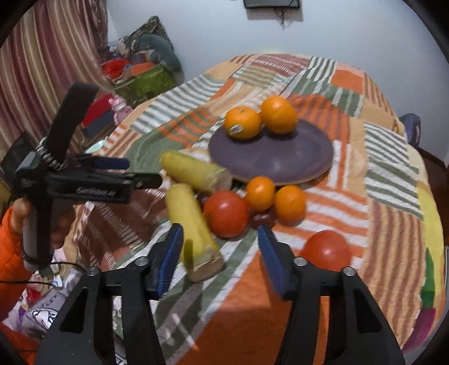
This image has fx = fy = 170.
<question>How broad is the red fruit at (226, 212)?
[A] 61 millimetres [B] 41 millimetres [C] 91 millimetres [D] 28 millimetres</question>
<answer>B</answer>
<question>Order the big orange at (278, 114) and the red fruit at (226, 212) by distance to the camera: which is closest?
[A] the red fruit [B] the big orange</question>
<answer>A</answer>
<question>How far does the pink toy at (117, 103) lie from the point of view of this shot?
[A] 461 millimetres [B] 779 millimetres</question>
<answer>B</answer>
